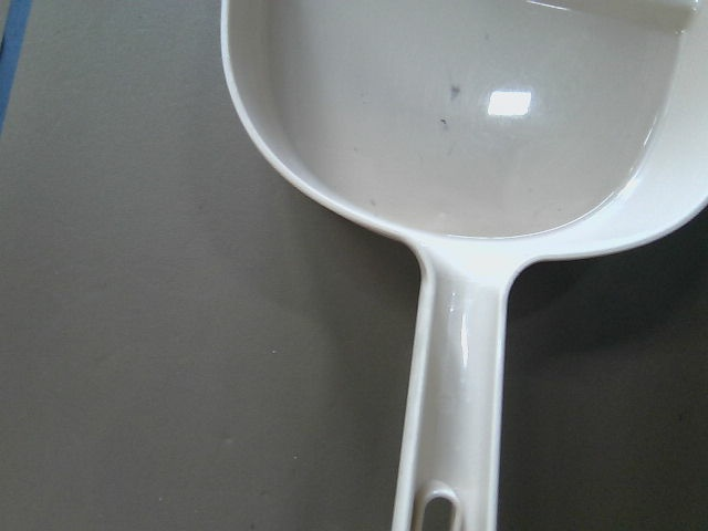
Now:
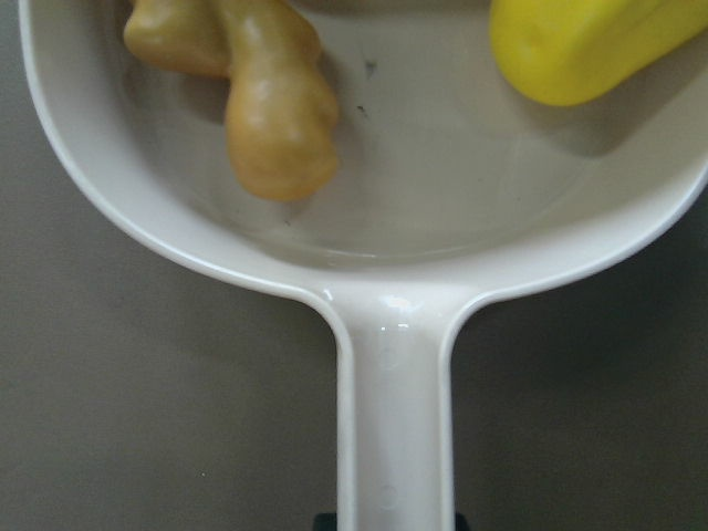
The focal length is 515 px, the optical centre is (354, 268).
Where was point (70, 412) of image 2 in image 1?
[162, 302]
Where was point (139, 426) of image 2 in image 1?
[223, 310]
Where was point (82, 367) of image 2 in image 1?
[172, 264]
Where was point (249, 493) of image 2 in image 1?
[318, 361]
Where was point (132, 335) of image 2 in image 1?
[213, 236]
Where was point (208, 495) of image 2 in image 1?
[283, 364]
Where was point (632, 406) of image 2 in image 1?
[622, 272]
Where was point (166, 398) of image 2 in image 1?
[244, 286]
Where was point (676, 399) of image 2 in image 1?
[656, 265]
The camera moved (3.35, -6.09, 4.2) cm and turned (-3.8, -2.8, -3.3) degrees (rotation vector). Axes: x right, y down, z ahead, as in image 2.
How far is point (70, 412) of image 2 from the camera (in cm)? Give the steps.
In image 1: (162, 302)
Lens distortion: small
Without the rotation = (162, 302) rotated by (3.8, 2.8, 3.3) degrees = (190, 257)
Disparity in y = 257 - 412 = -155 px
Pixels from centre = 257 - 268 = -11 px
Depth = (focal length * move down - pixels from centre * move ahead) / disparity = (515 * (-6.09) - (-11) * 4.2) / (-155) = (-3136.35 - (-46.2)) / (-155) = -3090.15 / (-155) = 19.9 cm
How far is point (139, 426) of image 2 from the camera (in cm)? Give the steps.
In image 1: (223, 310)
Lens distortion: small
Without the rotation = (223, 310) rotated by (3.8, 2.8, 3.3) degrees = (249, 269)
Disparity in y = 269 - 426 = -157 px
Pixels from centre = 269 - 268 = 1 px
Depth = (focal length * move down - pixels from centre * move ahead) / disparity = (515 * (-6.09) - 1 * 4.2) / (-157) = (-3136.35 - 4.2) / (-157) = -3140.55 / (-157) = 20.0 cm
